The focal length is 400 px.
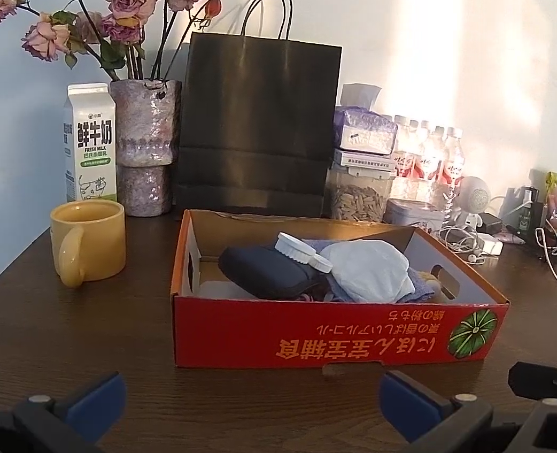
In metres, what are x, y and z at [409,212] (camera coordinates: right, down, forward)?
(0.240, -0.029, 0.708)

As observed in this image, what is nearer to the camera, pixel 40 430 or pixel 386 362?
pixel 40 430

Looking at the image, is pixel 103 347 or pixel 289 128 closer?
pixel 103 347

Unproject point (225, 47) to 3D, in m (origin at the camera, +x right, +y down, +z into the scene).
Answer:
(-0.083, -0.301, 0.617)

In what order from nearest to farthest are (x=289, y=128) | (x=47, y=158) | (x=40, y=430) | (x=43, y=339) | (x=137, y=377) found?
(x=40, y=430)
(x=137, y=377)
(x=43, y=339)
(x=289, y=128)
(x=47, y=158)

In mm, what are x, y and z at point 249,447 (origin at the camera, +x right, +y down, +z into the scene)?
(-18, 153, 247)

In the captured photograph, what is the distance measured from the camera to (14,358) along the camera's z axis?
289 millimetres

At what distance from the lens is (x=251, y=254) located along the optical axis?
1.112 ft

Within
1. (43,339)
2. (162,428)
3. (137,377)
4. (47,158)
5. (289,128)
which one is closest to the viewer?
(162,428)

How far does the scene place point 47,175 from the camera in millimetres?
733

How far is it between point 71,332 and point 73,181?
0.319m

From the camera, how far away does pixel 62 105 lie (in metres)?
0.694

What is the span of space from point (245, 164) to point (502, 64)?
2.123ft

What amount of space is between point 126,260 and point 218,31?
1.551 ft

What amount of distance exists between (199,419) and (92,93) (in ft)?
1.723

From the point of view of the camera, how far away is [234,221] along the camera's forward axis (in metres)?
0.516

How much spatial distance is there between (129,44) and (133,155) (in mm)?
188

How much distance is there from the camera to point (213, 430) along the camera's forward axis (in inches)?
10.11

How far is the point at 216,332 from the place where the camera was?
1.011ft

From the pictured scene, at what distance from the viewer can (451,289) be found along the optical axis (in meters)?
0.454

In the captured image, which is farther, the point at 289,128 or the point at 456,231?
the point at 456,231

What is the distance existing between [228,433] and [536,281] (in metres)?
0.646

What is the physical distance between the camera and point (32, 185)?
0.734 m
